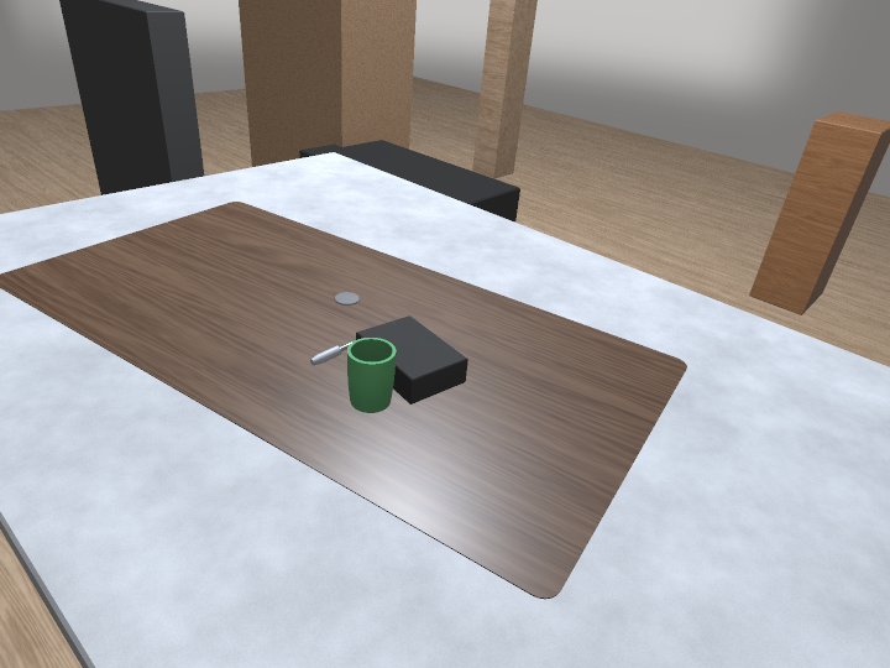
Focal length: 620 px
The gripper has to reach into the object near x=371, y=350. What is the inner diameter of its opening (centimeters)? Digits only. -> 3
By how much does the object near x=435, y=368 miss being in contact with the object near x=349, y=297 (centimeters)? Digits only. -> 7
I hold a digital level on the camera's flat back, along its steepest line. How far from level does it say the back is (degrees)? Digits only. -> 59
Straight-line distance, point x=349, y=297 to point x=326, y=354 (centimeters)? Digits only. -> 11
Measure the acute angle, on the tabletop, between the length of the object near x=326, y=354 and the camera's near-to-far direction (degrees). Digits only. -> 40
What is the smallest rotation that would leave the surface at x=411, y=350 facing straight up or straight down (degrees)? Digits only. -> 0
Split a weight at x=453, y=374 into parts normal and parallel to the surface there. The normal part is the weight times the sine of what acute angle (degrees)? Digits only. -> 0
